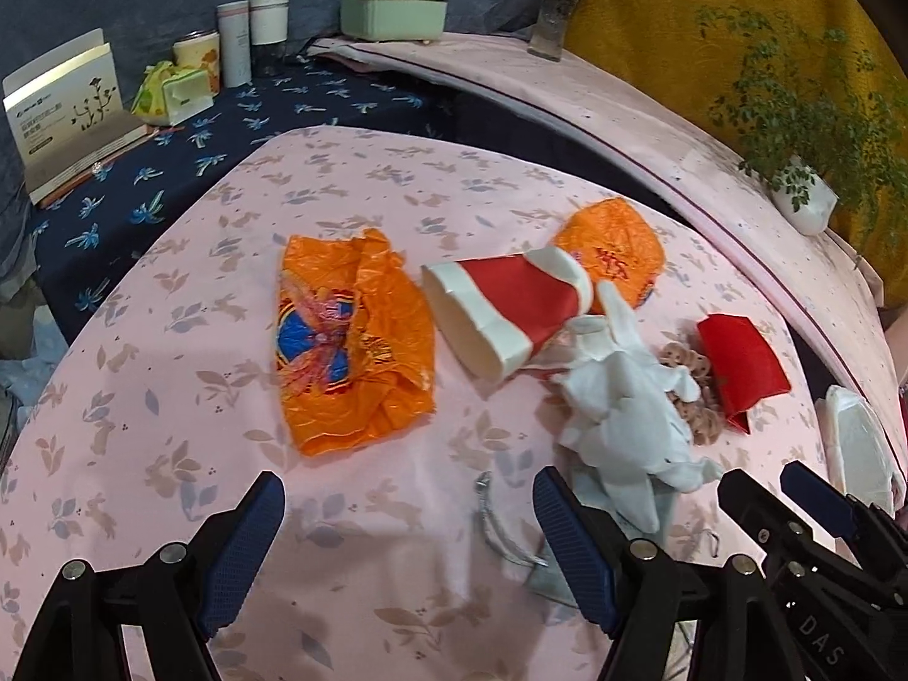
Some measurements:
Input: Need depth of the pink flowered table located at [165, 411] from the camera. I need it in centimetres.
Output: 19.3 cm
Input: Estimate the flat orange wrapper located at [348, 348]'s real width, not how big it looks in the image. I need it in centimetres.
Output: 8.8 cm
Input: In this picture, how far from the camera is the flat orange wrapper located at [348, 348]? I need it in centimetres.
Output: 21.0 cm
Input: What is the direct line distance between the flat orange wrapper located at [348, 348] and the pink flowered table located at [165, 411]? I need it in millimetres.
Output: 115 mm
